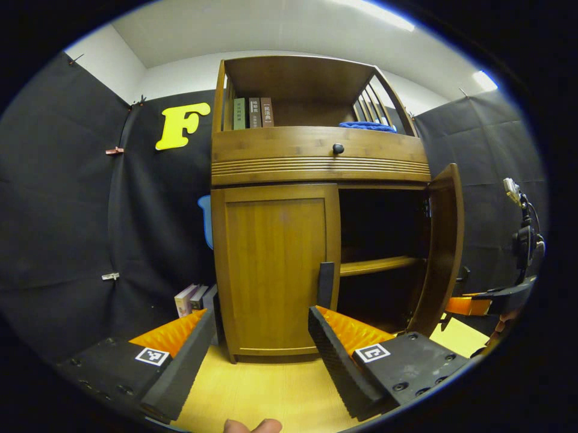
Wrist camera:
Please report the distance between the lens and pixel (384, 323).
50.1 centimetres
Tell me if pixel (181, 332) is nearer to the camera than 20 centimetres.
Yes
the depth at pixel (399, 159)?
41.4 centimetres
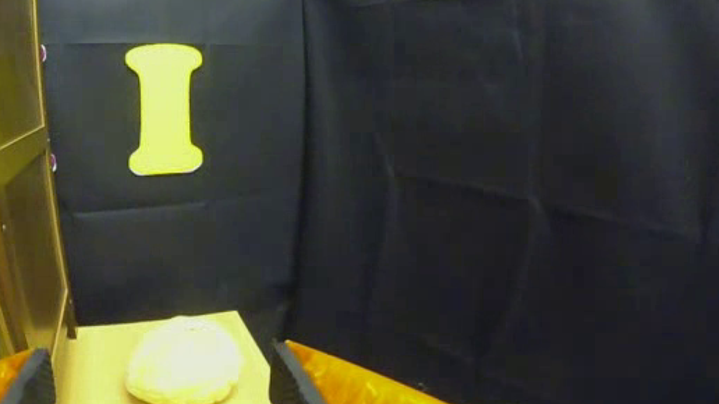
Please report the distance between the lens and pixel (413, 234).
95.8 centimetres
Tell me if pixel (356, 343) is nearer to the camera than 300 centimetres.
Yes
the depth at pixel (222, 144)?
101.4 centimetres
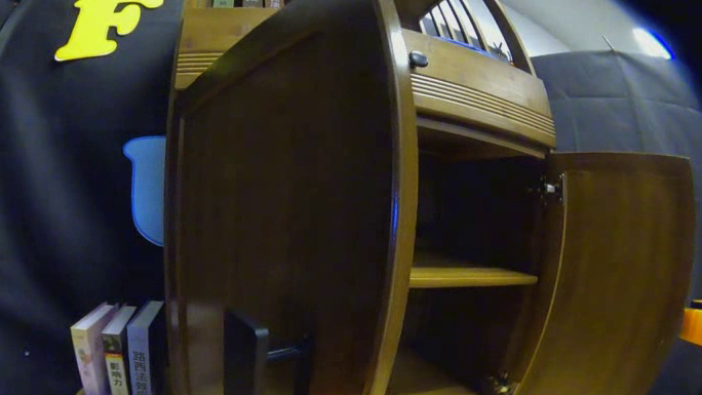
Please report the distance between the lens and pixel (201, 95).
26.6 centimetres
Tell me if pixel (335, 310) is nearer to the camera than 24 centimetres.
Yes
the depth at pixel (482, 213)?
65.0 centimetres
